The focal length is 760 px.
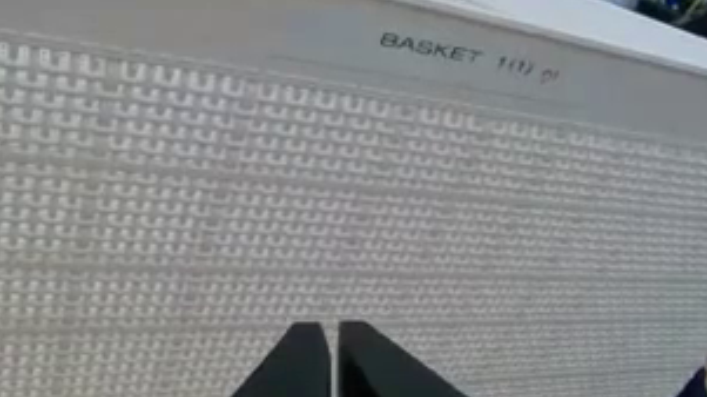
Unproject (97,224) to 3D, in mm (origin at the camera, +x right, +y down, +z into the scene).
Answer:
(-58, 6, 166)

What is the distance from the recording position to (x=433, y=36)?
182 millimetres

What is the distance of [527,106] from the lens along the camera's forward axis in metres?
0.211

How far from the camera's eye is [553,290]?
0.268 meters

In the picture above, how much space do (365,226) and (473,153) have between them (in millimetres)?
35

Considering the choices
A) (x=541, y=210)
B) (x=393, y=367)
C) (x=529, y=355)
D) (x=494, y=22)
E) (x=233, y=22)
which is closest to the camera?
(x=393, y=367)

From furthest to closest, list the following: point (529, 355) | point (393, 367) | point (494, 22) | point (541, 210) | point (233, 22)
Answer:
point (529, 355) > point (541, 210) > point (494, 22) > point (233, 22) > point (393, 367)

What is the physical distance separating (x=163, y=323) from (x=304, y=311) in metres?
0.041

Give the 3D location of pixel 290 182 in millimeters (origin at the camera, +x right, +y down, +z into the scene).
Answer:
(-16, -4, 186)

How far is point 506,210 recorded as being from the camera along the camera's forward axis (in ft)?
0.759

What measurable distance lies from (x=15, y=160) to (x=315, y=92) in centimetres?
6.8

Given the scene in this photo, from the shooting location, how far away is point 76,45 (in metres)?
0.142

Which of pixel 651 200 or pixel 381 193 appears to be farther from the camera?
pixel 651 200

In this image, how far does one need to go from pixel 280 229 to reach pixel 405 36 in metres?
0.056

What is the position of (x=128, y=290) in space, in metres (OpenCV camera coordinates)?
(-0.055, 0.022, 0.180)

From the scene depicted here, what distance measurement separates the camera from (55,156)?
15.2 cm

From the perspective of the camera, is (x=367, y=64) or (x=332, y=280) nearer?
(x=367, y=64)

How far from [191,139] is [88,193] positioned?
26 mm

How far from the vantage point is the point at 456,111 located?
0.653ft

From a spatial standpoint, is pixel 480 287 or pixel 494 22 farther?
pixel 480 287

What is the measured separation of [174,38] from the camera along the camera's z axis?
0.151 m

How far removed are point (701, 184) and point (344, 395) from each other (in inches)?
8.41

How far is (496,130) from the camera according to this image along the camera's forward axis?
210 millimetres
